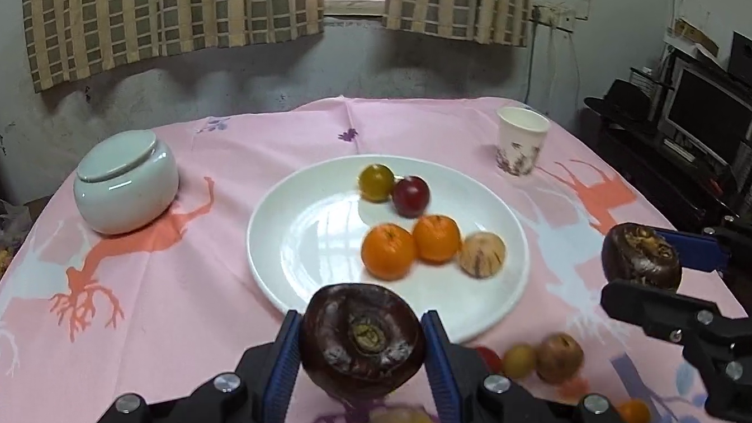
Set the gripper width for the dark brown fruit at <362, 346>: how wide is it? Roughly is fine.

4 cm

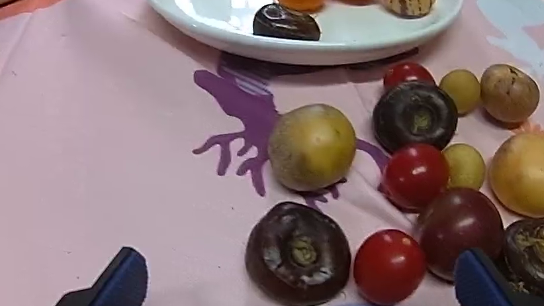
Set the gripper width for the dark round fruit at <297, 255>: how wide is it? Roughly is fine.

4 cm

